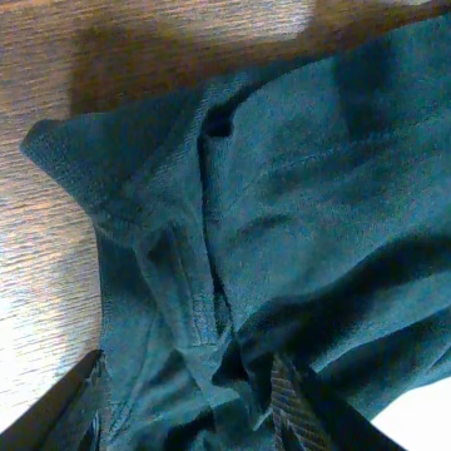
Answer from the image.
in-plane offset from the tool axis to the fabric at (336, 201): 5.0 cm right and 1.8 cm up
depth at the fabric: 14.0 cm
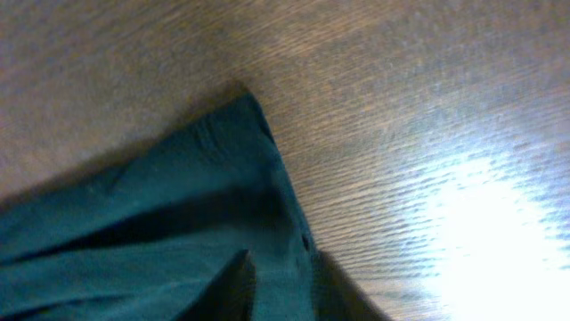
depth at the fabric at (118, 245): 16.5 cm
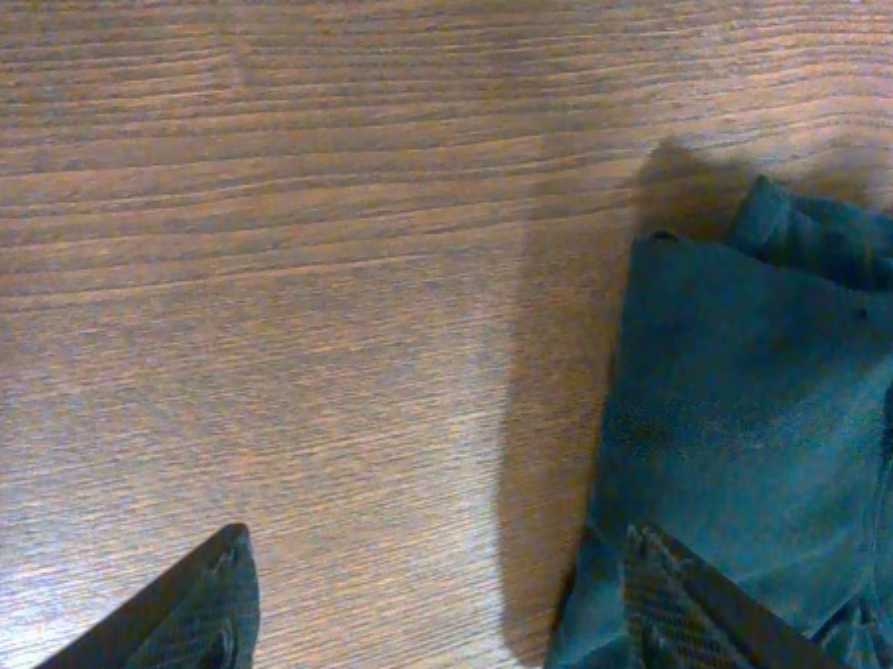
depth at the fabric at (838, 433): 17.9 cm
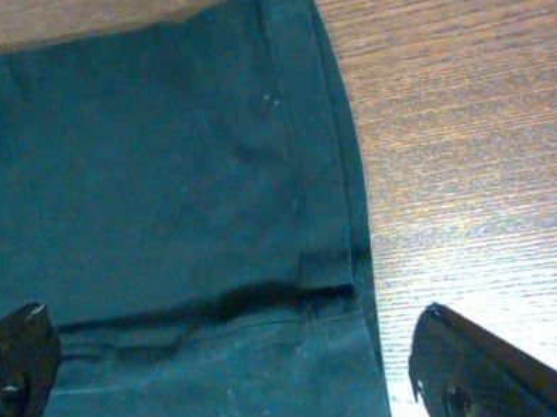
depth at the dark fabric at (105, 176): 24.5 cm
